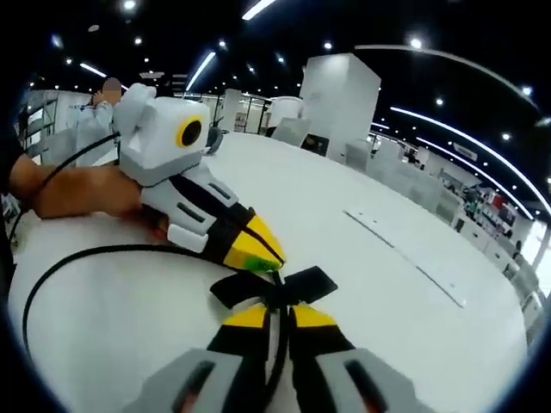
(1) Could you estimate how far the spot at 364,128 is from the camera in meters?
Solution: ~2.549 m
(2) What's the camera's distance to the spot at 244,328 in meters?
Solution: ~0.076 m
(3) What depth would a depth sensor at the camera report for the spot at 353,295 in meters?
Solution: ~0.149 m
(4) The spot at 215,308 — depth in meters?
Solution: ~0.114 m
(5) The spot at 369,114 to the spot at 353,295, how far in meters?
Solution: ~3.320 m
(6) From the camera's point of view, is the spot at 369,114 or the spot at 364,224 farther away?
Solution: The spot at 369,114
(7) Tell me how far into the scene the spot at 393,302 sits, measured from the camera. [meters]
Solution: ~0.144 m
